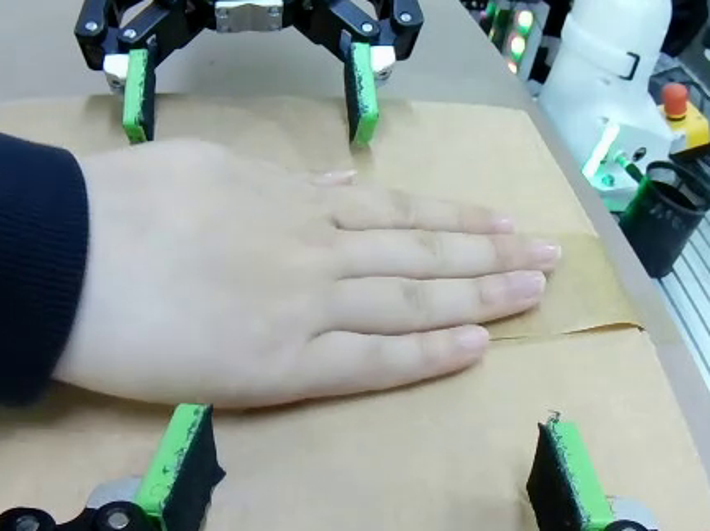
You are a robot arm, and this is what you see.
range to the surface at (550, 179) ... 250 millimeters.
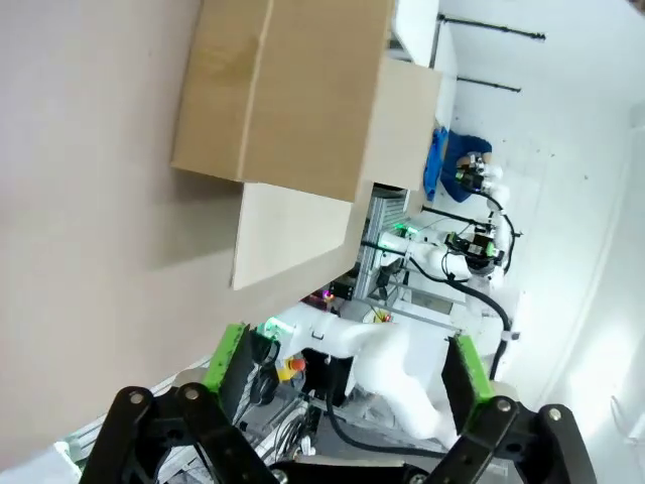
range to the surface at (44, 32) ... 203 millimeters.
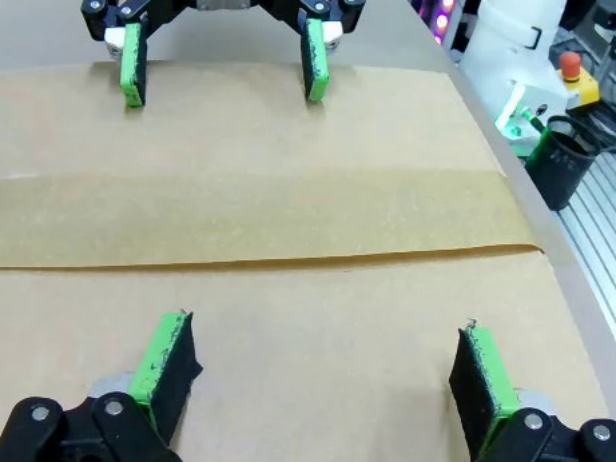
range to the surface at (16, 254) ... 165 millimeters.
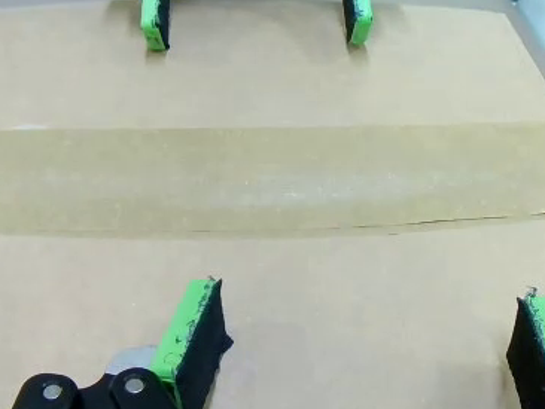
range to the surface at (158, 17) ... 220 millimeters.
